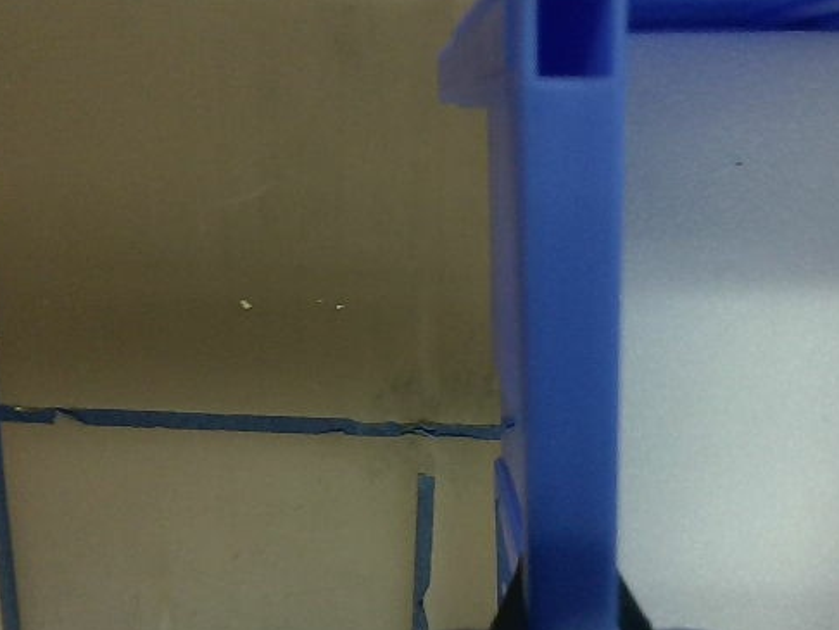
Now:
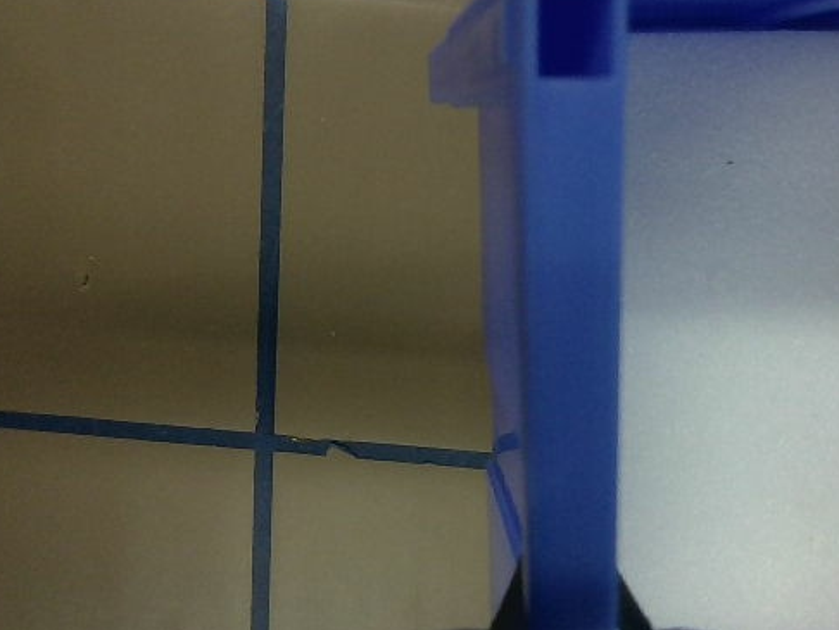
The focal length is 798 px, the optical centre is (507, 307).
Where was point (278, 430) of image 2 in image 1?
[1, 400]
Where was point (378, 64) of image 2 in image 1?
[62, 27]
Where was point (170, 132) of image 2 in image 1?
out of view
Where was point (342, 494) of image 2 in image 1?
[76, 462]
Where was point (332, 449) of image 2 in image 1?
[59, 417]
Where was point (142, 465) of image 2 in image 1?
out of view
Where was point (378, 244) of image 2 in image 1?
[83, 209]
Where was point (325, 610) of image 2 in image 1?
[72, 577]
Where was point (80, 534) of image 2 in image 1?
out of view
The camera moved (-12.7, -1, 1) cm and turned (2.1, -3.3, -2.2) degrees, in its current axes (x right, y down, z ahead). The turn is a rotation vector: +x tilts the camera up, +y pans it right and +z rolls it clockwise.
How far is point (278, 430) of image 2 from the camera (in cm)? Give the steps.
Match in image 1: (1, 400)
Lens distortion: small
With the camera's turn undone = (1, 400) rotated by (-2.1, 3.3, 2.2) degrees = (58, 408)
Parallax in x = 58 - 278 = -220 px
Pixels from centre = 58 - 507 = -449 px
Depth = (focal length * move right - pixels from centre * move ahead) / parallax = (798 * (-12.7) - (-449) * 1) / (-220) = (-10134.6 - (-449)) / (-220) = -9685.6 / (-220) = 44.0 cm
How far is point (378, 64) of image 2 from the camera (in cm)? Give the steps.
Match in image 1: (62, 27)
Lens distortion: small
With the camera's turn undone = (62, 27) rotated by (-2.1, 3.3, 2.2) degrees = (135, 52)
Parallax in x = 135 - 378 = -243 px
Pixels from centre = 135 - 507 = -372 px
Depth = (focal length * move right - pixels from centre * move ahead) / parallax = (798 * (-12.7) - (-372) * 1) / (-243) = (-10134.6 - (-372)) / (-243) = -9762.6 / (-243) = 40.2 cm
